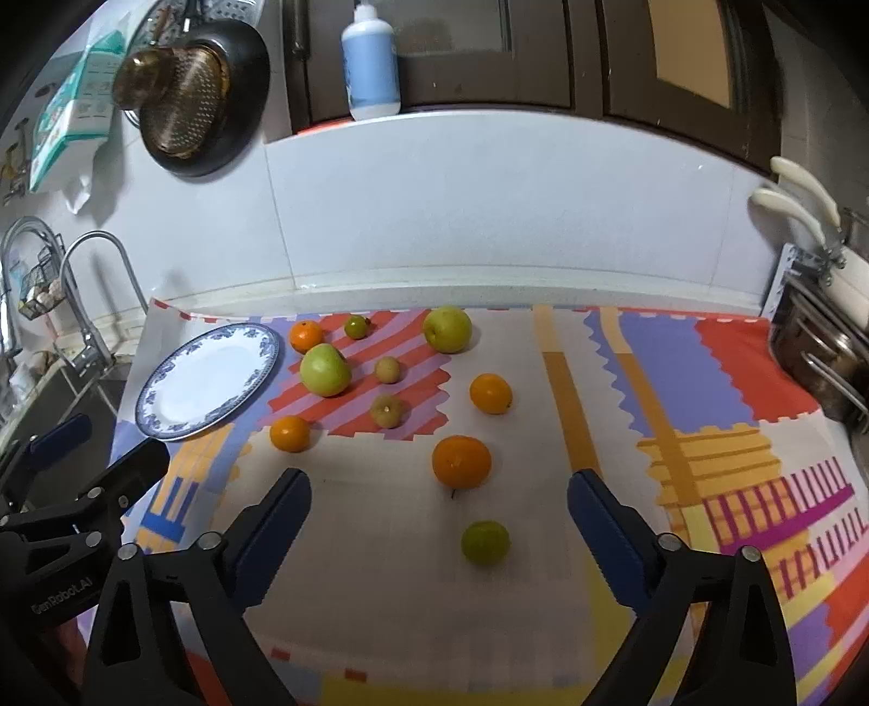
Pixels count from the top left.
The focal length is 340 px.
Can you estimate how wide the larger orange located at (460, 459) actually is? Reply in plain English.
The larger orange located at (460, 459) measures 4.0 cm across.

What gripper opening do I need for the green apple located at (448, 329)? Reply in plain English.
The span of the green apple located at (448, 329) from edge to edge is 5.0 cm.

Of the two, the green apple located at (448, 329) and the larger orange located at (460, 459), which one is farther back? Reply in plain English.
Out of the green apple located at (448, 329) and the larger orange located at (460, 459), the one further from the camera is the green apple.

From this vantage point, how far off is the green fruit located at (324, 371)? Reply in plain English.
The green fruit located at (324, 371) lies at roughly 29.1 cm from the camera.

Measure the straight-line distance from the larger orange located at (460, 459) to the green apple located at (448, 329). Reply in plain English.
From the larger orange located at (460, 459) to the green apple located at (448, 329) it is 15.2 cm.

